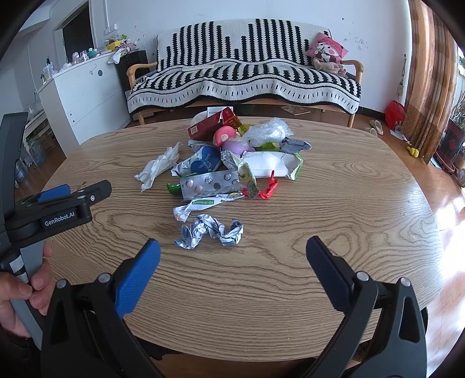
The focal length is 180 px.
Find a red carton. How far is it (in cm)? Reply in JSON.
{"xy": [213, 124], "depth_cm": 29.7}
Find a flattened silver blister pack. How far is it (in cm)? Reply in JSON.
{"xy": [209, 183], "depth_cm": 27.3}
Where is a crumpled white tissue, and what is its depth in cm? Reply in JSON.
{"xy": [159, 166], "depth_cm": 32.8}
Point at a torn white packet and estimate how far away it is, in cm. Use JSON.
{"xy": [270, 164], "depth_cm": 29.3}
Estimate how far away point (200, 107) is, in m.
1.680
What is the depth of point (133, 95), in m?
1.014
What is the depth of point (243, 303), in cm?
18.1
